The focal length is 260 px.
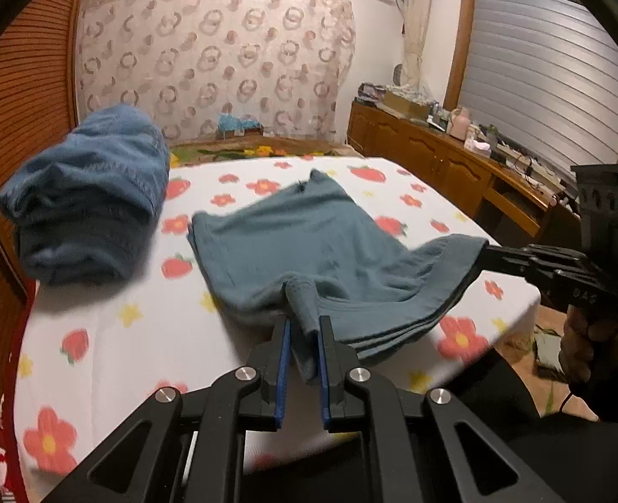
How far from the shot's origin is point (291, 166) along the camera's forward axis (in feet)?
1.546

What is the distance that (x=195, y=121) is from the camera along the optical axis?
182.6 centimetres

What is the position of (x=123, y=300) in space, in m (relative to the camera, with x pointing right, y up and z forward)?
(-0.173, -0.043, 0.200)

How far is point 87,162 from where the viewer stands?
0.157 m

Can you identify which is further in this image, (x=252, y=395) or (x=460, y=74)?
(x=460, y=74)

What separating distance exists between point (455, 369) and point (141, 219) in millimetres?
321

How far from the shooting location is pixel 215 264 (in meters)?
0.240

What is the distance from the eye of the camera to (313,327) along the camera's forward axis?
0.356ft

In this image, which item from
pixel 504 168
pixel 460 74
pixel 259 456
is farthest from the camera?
pixel 460 74

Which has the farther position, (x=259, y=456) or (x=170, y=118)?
(x=170, y=118)

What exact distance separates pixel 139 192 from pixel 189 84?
2.047 metres

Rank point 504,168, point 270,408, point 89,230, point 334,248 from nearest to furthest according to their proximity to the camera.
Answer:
point 270,408 → point 89,230 → point 334,248 → point 504,168

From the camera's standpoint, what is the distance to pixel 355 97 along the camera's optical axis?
2.146 m

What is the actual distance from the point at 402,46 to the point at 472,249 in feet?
9.079

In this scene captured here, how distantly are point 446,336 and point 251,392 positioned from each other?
0.218 meters

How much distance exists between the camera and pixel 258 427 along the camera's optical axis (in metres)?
0.061

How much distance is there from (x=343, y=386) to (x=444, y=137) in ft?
6.194

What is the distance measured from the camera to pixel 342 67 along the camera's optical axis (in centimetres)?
192.0

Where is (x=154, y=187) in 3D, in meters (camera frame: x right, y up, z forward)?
(-0.149, 0.063, 0.221)

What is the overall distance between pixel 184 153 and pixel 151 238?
3.914 feet

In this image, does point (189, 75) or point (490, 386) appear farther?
point (189, 75)

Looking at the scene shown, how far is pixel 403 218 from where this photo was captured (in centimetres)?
38.9

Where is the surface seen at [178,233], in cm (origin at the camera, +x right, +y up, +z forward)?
(-15.2, 2.2, 28.4)
